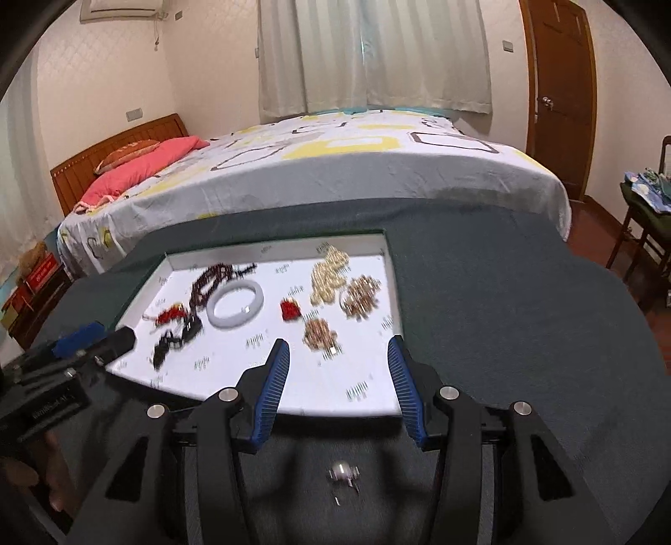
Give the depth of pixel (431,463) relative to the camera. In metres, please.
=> 0.133 metres
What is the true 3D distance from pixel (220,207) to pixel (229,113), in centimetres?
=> 173.1 centimetres
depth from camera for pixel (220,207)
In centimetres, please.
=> 54.0 centimetres
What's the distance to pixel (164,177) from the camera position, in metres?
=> 0.799 metres
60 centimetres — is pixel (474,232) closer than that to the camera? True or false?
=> true
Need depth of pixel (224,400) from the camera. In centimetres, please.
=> 7.1 centimetres
